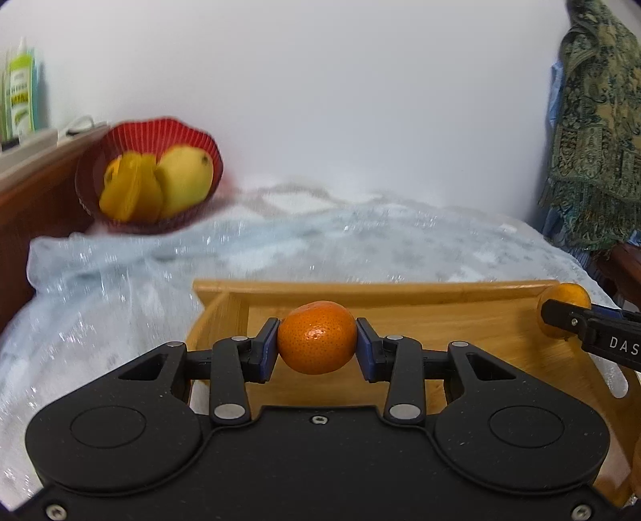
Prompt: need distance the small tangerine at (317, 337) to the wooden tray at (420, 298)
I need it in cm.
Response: around 14.5 centimeters

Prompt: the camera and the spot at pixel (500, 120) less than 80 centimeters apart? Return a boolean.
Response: true

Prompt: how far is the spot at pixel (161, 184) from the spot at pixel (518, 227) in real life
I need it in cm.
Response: around 63.0 centimeters

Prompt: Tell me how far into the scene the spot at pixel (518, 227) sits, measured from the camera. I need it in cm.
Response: around 51.6 centimeters

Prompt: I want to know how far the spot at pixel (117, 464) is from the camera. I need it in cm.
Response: around 3.5 centimeters

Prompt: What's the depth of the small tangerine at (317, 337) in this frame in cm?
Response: around 12.1 centimeters

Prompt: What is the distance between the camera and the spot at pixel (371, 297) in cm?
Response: around 23.1 centimeters

